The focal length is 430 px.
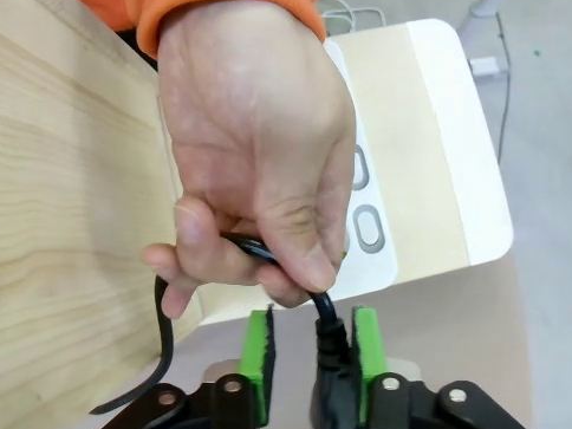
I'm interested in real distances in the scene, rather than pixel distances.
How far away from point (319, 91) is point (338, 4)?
1.41 m

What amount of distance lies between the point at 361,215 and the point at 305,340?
0.472ft

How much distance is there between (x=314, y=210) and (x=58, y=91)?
130 mm

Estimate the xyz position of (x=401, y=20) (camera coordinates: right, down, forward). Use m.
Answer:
(0.390, -0.667, 1.333)

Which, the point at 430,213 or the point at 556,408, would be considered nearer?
the point at 430,213

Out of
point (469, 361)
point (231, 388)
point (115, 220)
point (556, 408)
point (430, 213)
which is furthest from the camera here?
point (556, 408)

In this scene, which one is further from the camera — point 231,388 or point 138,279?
point 138,279

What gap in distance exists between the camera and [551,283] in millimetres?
1222

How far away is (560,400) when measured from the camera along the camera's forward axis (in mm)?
1184

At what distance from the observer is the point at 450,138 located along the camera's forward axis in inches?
12.30

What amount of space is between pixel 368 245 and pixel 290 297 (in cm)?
11.6

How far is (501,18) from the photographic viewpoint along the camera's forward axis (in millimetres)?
1301

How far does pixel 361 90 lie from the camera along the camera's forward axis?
32.1 cm

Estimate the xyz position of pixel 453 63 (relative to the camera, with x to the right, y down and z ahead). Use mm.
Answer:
(135, -124, 316)

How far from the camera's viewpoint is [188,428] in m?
0.09

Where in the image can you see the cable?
(325, 307)

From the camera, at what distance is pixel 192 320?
11.47 inches

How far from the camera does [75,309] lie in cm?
15.7
